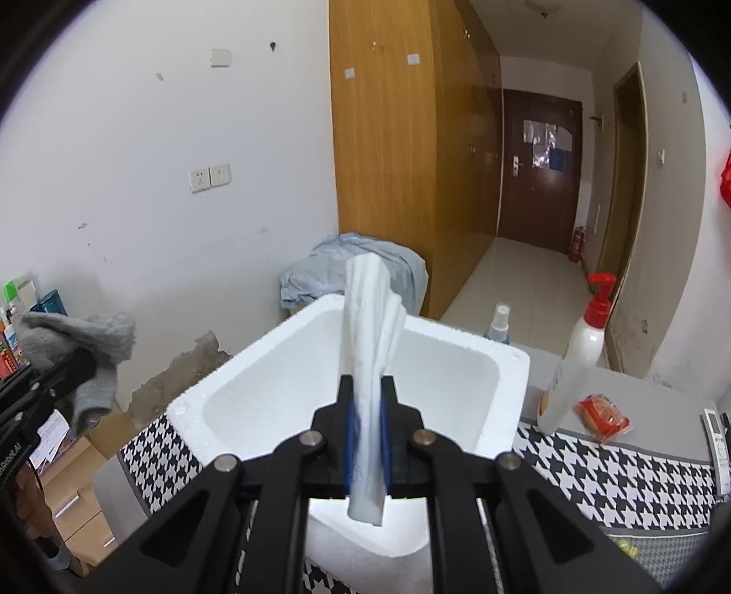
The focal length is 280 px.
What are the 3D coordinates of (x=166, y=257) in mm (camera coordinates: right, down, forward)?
(-730, -196, 825)

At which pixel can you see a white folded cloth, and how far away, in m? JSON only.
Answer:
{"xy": [373, 320], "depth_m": 0.118}

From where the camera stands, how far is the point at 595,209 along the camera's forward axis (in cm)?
216.3

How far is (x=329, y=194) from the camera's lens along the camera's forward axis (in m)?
1.462

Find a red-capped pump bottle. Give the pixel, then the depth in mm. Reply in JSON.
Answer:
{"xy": [580, 357], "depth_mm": 218}

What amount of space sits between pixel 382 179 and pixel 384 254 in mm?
394

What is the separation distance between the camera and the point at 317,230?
1.475m

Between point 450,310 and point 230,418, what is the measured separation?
191.1 cm

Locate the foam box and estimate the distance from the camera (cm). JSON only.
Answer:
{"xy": [283, 361], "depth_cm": 20.2}

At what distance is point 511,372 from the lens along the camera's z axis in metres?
0.159

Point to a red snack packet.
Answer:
(603, 418)

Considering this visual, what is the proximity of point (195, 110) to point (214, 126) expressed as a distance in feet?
0.380

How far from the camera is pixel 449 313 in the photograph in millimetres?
1905

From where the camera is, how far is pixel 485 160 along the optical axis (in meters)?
2.070

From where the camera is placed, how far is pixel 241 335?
1.233m

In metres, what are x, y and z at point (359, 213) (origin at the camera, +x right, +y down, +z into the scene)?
(-0.037, -0.545, 1.504)

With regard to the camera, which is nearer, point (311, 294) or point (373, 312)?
point (373, 312)

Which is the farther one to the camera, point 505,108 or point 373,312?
point 505,108

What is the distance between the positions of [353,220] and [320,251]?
0.268 metres

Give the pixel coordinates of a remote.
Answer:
(718, 453)

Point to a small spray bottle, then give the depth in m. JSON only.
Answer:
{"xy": [499, 325], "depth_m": 0.294}

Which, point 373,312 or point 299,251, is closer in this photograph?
point 373,312

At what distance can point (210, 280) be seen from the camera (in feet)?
3.349
